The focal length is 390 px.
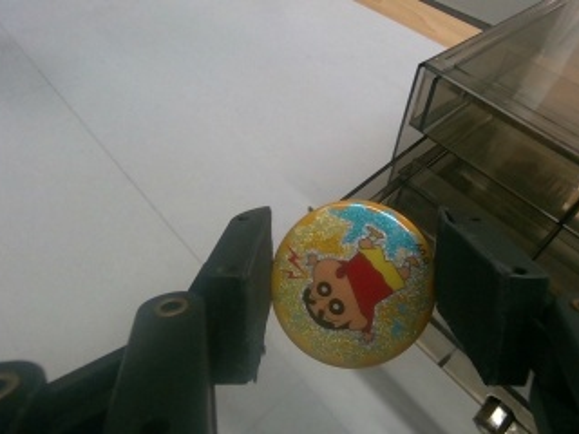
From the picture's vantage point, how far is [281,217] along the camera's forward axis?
0.243 metres

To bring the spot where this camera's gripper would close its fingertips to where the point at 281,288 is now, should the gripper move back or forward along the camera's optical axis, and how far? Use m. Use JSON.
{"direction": "back", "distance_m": 0.024}

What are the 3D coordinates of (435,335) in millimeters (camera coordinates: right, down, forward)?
(55, 45, 145)

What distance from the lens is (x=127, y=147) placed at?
0.282m

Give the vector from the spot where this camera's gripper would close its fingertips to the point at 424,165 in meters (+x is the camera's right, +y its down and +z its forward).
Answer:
(0.053, -0.033, 0.089)

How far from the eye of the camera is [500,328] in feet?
0.220

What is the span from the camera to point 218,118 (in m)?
0.300

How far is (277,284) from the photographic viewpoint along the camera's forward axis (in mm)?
88

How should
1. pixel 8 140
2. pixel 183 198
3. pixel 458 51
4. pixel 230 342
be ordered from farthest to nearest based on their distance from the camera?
pixel 8 140 → pixel 183 198 → pixel 458 51 → pixel 230 342

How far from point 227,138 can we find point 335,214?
0.215m

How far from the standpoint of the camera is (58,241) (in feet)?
0.770

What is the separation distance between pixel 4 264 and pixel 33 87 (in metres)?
0.165

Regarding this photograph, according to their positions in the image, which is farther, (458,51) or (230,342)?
(458,51)

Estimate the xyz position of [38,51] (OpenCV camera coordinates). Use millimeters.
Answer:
(-212, -141, 350)

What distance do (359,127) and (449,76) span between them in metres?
0.140

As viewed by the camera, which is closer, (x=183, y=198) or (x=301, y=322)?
(x=301, y=322)

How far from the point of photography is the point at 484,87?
152mm

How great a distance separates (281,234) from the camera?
23.6 cm

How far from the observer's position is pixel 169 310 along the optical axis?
6.7cm

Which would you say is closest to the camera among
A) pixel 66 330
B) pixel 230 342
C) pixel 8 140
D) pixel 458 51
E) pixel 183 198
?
pixel 230 342

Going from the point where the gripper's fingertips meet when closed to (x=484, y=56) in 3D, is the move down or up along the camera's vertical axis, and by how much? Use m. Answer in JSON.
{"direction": "up", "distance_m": 0.077}

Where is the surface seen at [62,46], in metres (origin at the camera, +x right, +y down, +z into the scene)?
(-0.196, -0.148, 0.354)

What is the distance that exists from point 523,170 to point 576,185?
20mm

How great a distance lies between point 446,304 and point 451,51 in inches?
5.05

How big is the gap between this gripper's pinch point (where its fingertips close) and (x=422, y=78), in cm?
9.4

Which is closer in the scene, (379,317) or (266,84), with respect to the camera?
(379,317)
